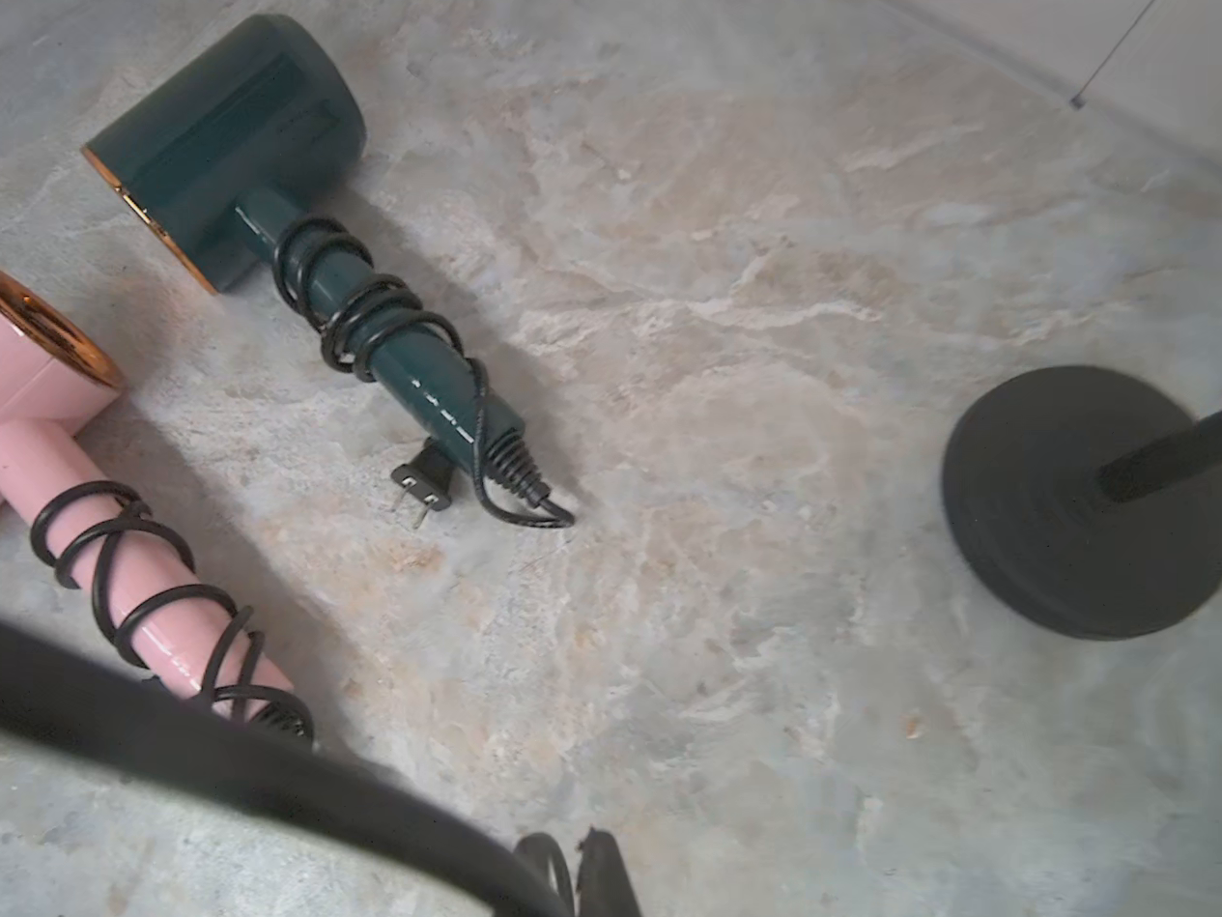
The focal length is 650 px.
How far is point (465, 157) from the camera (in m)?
0.37
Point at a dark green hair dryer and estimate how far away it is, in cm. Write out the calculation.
Pixel: (225, 155)
Edge pixels: (177, 73), (573, 521)
Span in the image = √((573 − 177)² + (521 − 73)²) = 598 px
True span ≈ 26.7 cm
Depth = focal length × true span ÷ span in the image = 650 × 26.7 ÷ 598 = 29.0 cm
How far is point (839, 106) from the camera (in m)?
0.36
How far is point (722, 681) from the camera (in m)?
0.28
